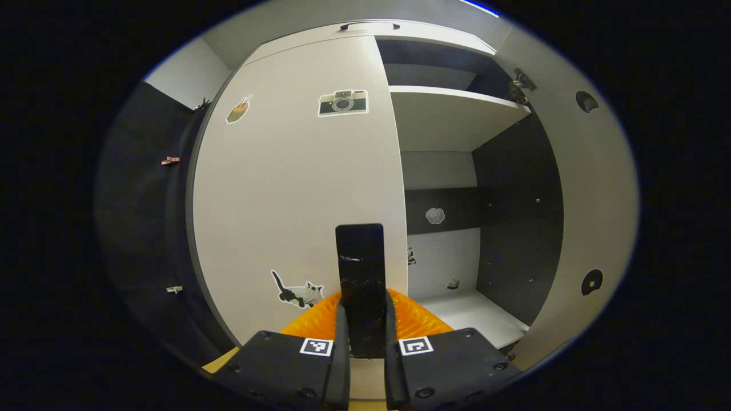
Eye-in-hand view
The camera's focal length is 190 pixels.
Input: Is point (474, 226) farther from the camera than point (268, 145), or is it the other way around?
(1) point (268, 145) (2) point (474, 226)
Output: 2
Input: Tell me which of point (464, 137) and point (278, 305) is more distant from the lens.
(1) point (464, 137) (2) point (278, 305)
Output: 1
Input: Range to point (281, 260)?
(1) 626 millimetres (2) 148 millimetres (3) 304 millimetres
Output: 2
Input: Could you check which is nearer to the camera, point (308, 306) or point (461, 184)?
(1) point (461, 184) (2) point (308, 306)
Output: 2
